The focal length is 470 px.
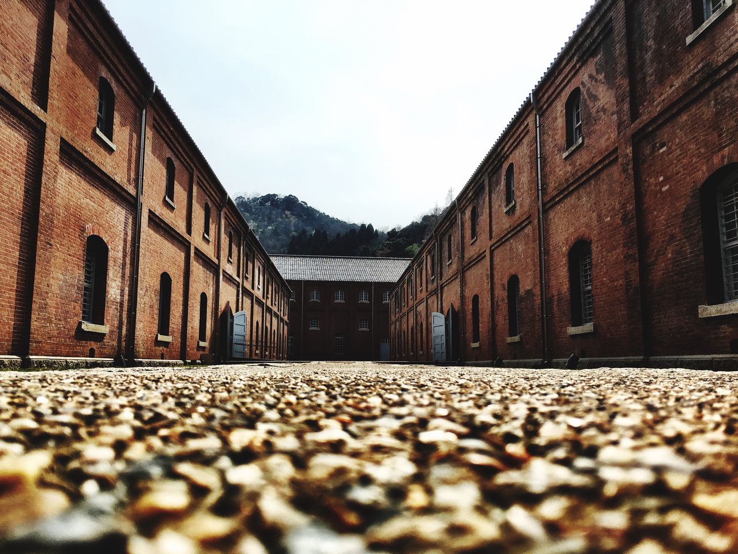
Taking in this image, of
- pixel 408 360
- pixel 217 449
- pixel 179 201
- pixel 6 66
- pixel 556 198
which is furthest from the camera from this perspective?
pixel 408 360

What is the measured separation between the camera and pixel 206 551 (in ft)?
2.92

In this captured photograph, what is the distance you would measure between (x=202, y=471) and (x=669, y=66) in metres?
10.5

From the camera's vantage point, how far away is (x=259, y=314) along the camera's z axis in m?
28.7

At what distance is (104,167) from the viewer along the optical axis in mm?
10703

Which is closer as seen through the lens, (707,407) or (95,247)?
(707,407)

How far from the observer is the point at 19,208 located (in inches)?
322

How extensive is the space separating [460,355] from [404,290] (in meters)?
17.3

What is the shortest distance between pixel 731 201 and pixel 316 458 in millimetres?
8719

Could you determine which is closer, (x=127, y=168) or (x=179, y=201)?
(x=127, y=168)

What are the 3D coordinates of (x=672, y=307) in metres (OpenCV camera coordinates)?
(5.35, 0.53, 8.32)

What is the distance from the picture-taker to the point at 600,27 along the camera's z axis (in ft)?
35.1

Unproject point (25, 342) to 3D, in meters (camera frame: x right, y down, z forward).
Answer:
(-5.95, 1.13, 8.16)

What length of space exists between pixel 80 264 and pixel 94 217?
1.16m

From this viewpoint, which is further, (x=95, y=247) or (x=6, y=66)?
(x=95, y=247)

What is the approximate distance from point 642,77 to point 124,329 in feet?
42.2

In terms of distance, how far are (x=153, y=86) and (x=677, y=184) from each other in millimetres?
12568

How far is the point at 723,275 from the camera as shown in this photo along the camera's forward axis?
7.60m

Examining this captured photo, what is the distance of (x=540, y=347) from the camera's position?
12945mm

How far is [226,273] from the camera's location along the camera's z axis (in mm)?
21125

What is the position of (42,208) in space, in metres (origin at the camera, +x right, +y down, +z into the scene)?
(-5.95, -1.26, 8.60)

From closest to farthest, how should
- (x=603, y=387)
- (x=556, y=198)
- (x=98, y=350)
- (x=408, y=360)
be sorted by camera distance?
(x=603, y=387) < (x=98, y=350) < (x=556, y=198) < (x=408, y=360)

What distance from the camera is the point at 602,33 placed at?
10.7m
